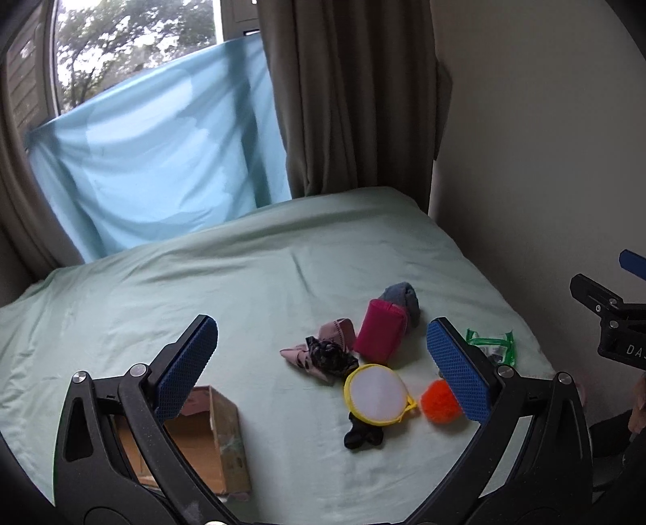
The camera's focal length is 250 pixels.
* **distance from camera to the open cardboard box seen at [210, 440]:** 27.5 cm
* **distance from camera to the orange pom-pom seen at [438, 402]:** 25.5 cm
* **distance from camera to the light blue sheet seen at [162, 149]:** 70.7 cm
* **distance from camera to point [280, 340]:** 42.6 cm
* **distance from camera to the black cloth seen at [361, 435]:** 26.6 cm
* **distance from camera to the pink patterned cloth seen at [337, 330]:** 38.9 cm
